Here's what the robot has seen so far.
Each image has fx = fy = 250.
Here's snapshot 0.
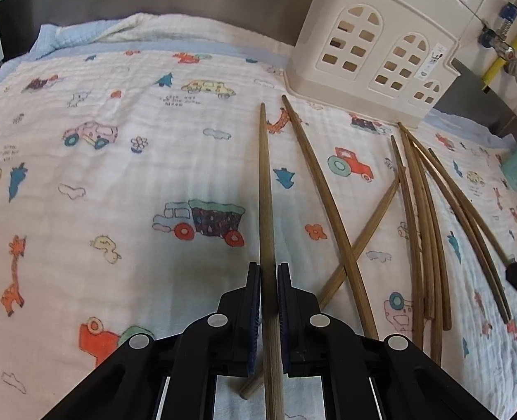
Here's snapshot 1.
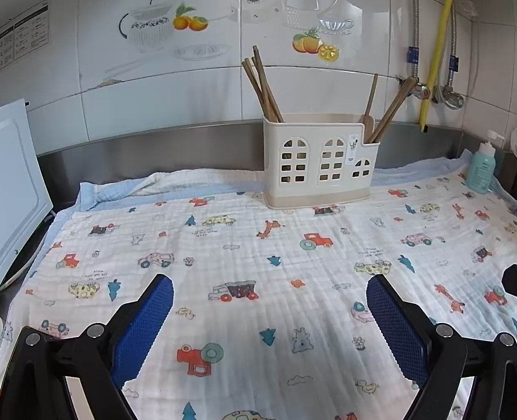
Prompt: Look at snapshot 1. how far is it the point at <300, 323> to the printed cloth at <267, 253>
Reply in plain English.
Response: Just about 11.0 centimeters.

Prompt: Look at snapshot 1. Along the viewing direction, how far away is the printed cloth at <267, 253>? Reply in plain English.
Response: That's 32.3 centimeters.

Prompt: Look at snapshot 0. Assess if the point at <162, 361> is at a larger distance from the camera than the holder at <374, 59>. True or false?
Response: False.

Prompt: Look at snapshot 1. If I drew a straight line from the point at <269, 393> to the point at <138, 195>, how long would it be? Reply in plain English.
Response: Around 41.3 centimeters, point to point.

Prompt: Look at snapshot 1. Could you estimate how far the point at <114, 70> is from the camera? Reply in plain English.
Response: About 37.7 centimeters.

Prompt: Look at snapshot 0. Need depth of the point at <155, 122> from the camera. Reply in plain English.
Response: Around 18.0 centimeters.

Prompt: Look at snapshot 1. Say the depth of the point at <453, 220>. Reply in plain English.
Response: Its depth is about 36.6 centimeters.

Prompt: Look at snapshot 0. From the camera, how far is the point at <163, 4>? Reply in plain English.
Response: Roughly 23.9 centimeters from the viewpoint.

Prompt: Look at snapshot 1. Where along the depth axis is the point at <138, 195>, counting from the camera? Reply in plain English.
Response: About 45.6 centimeters from the camera.

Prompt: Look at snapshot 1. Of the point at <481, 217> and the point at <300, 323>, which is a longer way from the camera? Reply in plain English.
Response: I think the point at <481, 217>.

